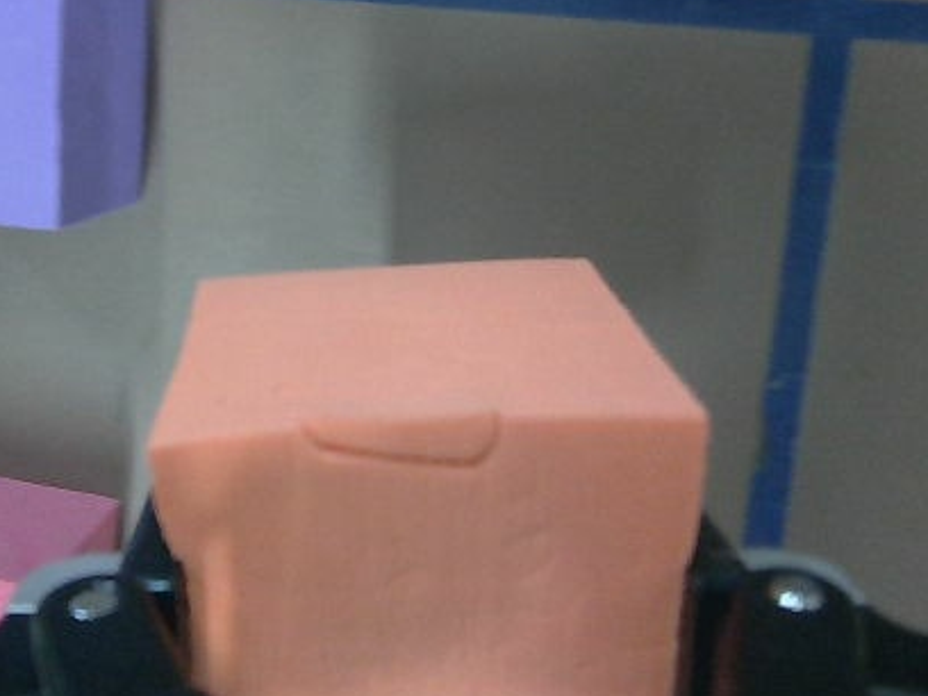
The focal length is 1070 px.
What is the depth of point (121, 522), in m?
0.32
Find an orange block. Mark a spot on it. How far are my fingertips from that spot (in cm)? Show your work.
Where the fingertips would meet: pixel (413, 491), depth ≈ 15.9 cm
Orange block: pixel (426, 474), depth ≈ 11.6 cm
Forward = object depth - fingertip depth = 11.6 - 15.9 = -4.3 cm
Right of the fingertips ≈ -0.2 cm
Down from the fingertips ≈ -1.2 cm
Total distance = √(forward² + right² + down²) = √((-4.3)² + (-0.2)² + (-1.2)²) = 4.5 cm
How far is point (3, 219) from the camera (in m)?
0.25
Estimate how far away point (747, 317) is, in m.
0.28
